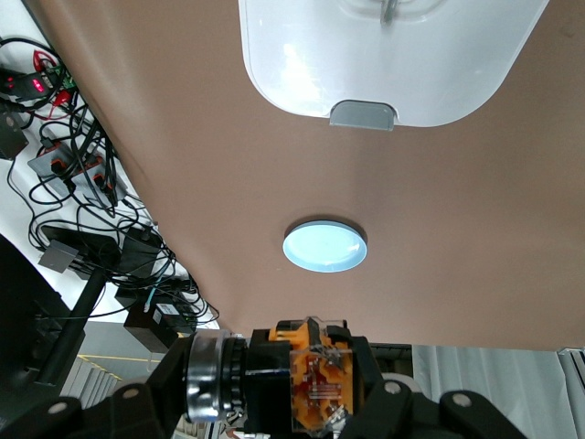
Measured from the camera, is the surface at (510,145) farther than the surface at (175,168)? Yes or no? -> No.
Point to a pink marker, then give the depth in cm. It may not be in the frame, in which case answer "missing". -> missing
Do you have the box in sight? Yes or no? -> Yes.
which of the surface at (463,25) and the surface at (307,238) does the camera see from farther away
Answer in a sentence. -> The surface at (307,238) is the farther one.
